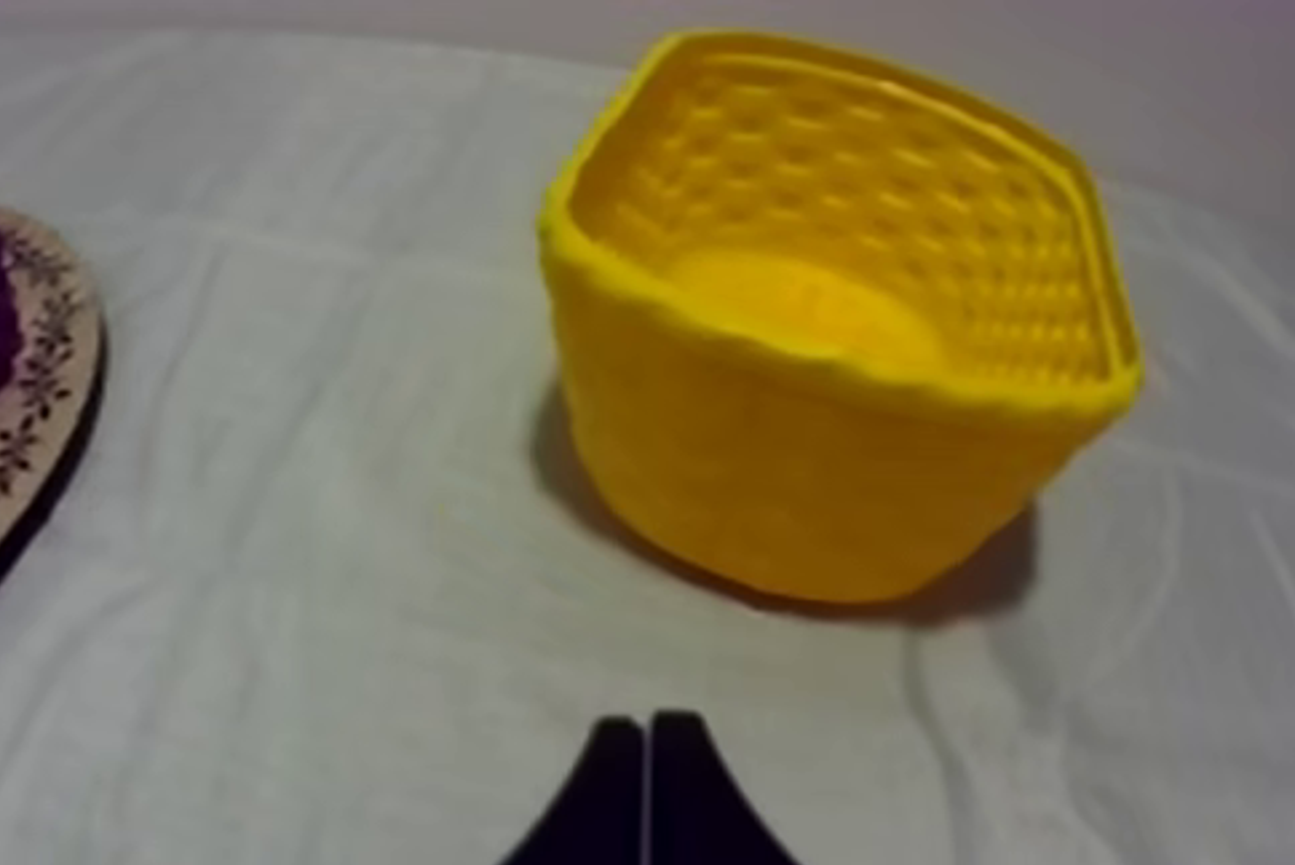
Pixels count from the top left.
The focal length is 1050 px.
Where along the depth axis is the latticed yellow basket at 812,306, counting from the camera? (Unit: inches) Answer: The latticed yellow basket at 812,306 sits about 17.7 inches away.
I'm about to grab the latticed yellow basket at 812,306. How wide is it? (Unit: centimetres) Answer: About 16.2 centimetres, judging by the image.
